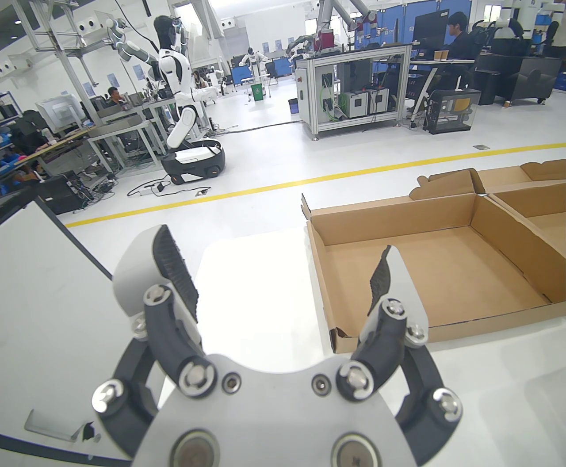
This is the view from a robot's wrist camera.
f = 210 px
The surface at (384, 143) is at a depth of 2.4 m.
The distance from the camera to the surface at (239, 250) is 0.5 m.
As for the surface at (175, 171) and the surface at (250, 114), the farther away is the surface at (250, 114).
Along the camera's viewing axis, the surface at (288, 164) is 2.4 m out.
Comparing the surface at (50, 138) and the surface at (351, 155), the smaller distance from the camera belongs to the surface at (351, 155).
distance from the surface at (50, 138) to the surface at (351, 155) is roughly 4.0 m
